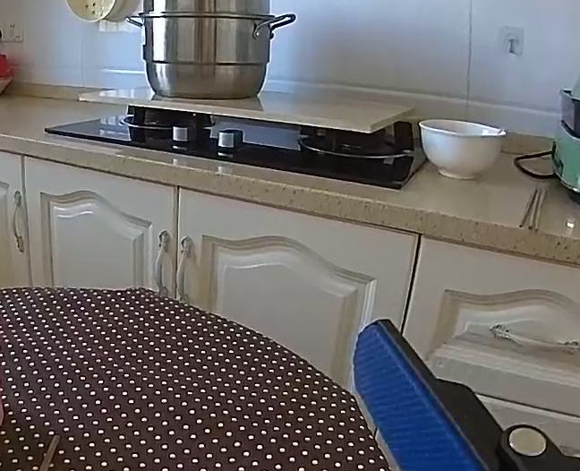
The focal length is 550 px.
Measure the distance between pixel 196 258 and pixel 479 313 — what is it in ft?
1.591

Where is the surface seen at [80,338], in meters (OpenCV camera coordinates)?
(-0.203, 0.107, 0.513)

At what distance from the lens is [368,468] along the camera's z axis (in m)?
0.391

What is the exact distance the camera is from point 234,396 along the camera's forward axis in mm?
461

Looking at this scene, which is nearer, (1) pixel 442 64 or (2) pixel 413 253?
(2) pixel 413 253

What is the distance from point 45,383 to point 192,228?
20.50 inches

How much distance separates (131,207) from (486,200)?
2.039 feet

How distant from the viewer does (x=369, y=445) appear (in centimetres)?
41.8

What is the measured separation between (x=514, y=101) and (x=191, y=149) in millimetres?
758

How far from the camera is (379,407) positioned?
11.2 centimetres

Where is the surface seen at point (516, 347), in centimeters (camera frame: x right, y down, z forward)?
(34.4, 16.9, 76.0)

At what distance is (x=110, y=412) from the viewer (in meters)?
0.415

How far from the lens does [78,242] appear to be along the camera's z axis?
1069 mm

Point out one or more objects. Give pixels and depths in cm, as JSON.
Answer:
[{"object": "dotted table", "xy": [202, 427], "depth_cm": 41.5}]

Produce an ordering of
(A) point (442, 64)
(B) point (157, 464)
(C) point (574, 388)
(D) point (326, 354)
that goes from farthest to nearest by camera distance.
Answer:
1. (A) point (442, 64)
2. (D) point (326, 354)
3. (C) point (574, 388)
4. (B) point (157, 464)

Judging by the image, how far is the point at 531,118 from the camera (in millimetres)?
1186

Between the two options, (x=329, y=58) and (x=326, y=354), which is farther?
(x=329, y=58)

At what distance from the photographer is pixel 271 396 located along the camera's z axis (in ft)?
1.537
